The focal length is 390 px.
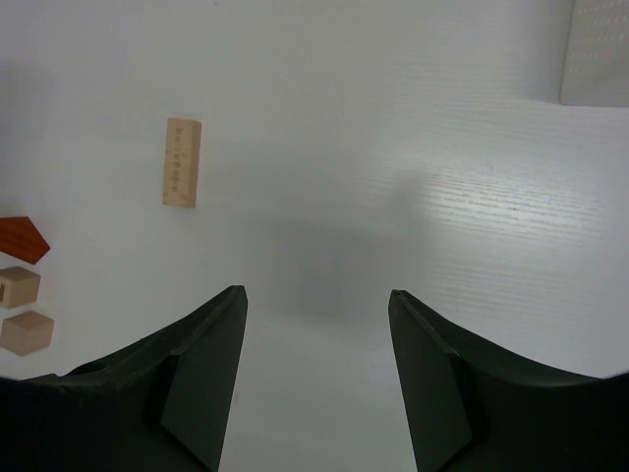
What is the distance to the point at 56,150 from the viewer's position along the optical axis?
0.368m

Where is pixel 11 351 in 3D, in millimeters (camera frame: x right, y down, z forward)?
(-302, 108, 371)

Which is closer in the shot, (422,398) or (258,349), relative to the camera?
(422,398)

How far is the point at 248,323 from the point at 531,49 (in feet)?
1.006

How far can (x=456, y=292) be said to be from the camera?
300 mm

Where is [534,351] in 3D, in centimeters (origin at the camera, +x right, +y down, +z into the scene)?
(16.2, 8.4, 29.2)

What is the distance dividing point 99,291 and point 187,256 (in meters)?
0.105

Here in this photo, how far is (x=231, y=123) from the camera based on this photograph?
326mm

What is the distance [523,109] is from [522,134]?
0.057 ft

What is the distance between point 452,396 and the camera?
76mm

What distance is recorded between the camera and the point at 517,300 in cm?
29.1

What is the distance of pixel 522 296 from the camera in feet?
0.950

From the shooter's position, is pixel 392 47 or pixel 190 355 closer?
pixel 190 355

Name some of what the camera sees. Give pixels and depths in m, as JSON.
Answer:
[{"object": "pale perforated panel", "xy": [599, 50], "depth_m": 0.216}]

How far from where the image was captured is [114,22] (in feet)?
1.114

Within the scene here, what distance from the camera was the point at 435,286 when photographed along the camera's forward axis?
303 mm

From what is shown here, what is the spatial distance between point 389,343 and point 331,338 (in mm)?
48

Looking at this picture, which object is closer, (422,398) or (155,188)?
(422,398)
